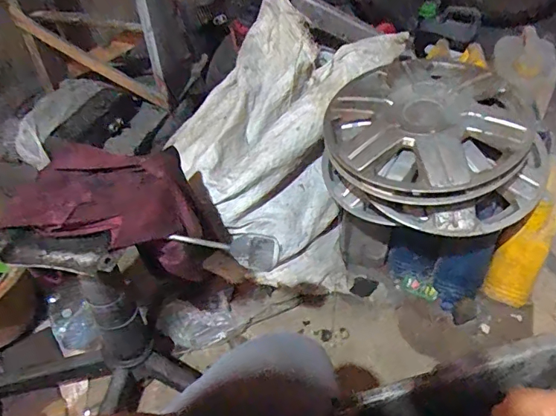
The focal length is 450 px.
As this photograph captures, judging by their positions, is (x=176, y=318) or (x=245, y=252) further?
(x=176, y=318)

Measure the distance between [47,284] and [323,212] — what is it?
22.88 inches

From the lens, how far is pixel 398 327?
2.994 feet

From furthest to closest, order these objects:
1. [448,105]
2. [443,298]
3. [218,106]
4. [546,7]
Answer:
1. [546,7]
2. [443,298]
3. [218,106]
4. [448,105]

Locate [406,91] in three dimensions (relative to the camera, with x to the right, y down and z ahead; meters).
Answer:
(0.231, -0.210, 0.790)

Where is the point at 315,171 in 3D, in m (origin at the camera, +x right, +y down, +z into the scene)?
(0.081, -0.078, 0.941)

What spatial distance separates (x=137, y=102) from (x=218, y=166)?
13.22 inches

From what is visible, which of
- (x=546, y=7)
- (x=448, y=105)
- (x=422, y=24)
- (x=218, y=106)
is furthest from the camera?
(x=546, y=7)

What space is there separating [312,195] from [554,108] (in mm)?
987

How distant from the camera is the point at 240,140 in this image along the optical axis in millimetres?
876

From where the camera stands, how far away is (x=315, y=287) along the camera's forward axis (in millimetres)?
976

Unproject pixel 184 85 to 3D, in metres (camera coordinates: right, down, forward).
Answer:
(-0.235, -0.308, 1.137)

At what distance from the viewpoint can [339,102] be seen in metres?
0.837

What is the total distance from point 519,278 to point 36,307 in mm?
966

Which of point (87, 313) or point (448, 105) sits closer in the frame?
point (448, 105)

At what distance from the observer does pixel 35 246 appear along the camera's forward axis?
590 millimetres

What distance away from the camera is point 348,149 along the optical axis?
2.426 feet

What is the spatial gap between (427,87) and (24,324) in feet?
2.965

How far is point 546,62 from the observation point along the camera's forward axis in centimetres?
110.4

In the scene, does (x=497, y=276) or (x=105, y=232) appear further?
(x=497, y=276)

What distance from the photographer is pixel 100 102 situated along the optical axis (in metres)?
0.962

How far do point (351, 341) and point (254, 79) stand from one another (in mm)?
569

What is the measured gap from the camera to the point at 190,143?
85.2 centimetres
